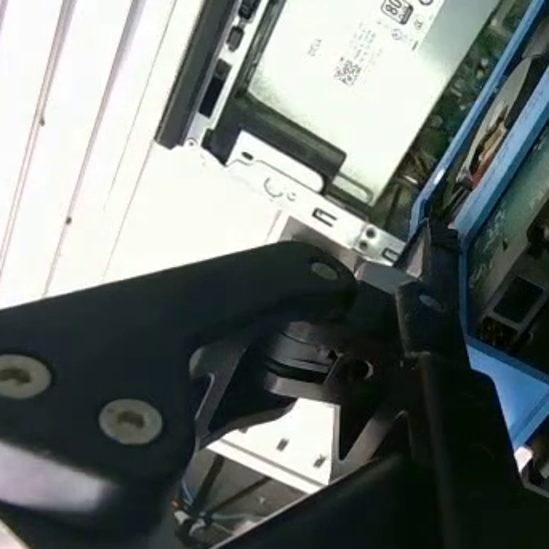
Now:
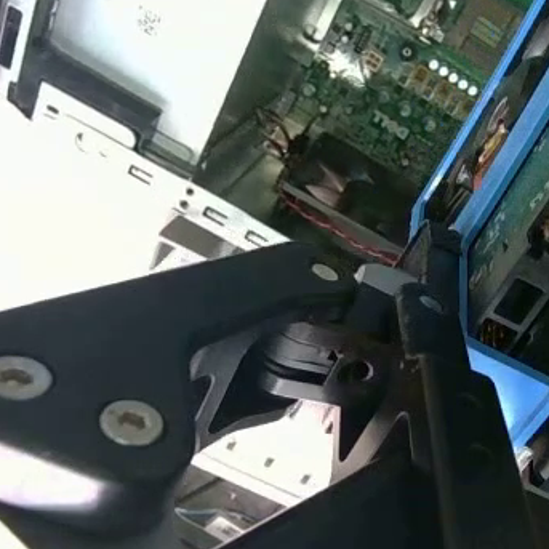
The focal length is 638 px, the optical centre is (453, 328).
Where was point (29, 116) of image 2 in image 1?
[224, 162]
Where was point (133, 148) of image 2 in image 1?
[319, 191]
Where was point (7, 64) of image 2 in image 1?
[207, 113]
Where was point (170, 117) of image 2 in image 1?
[352, 161]
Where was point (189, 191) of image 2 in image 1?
[371, 233]
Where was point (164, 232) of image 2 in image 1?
hidden
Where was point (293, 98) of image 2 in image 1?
hidden
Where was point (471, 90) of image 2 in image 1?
out of view
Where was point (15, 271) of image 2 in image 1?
hidden
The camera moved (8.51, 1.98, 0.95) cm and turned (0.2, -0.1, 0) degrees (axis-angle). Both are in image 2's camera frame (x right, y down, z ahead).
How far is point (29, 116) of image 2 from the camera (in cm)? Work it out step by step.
In image 1: (224, 162)
Lens distortion: too large to triangulate
Depth by eye ≈ 28.2 cm
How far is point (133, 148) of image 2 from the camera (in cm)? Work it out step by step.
In image 1: (319, 191)
Lens distortion: small
With the camera's turn undone = (319, 191) rotated by (-0.2, 0.1, 0) degrees = (320, 193)
Parallax in x = 320 − 133 = 187 px
Pixels from centre = 320 − 453 = -133 px
Depth = (focal length × move right − pixels from centre × move ahead) ÷ parallax = (638 × 8.51 − (-133) × 0.95) ÷ 187 = (5429.38 − (-126.35)) ÷ 187 = 5555.73 ÷ 187 = 29.7 cm
